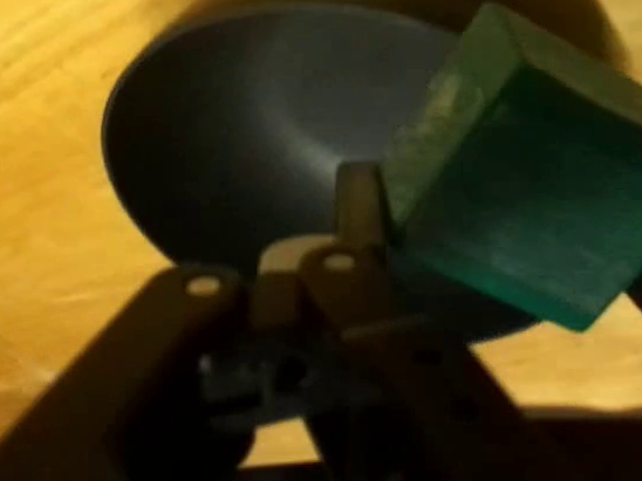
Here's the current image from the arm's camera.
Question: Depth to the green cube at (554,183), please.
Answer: 13.8 centimetres

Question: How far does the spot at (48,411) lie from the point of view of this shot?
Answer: 9.5 centimetres

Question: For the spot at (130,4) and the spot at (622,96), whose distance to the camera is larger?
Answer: The spot at (130,4)

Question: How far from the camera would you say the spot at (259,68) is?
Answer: 32.8 centimetres

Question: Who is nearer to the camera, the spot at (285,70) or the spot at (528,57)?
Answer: The spot at (528,57)

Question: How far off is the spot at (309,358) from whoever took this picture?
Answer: 11.9 centimetres

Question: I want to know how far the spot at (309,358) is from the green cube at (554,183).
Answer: 5.1 centimetres

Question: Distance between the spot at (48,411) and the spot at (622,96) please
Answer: 10.3 centimetres

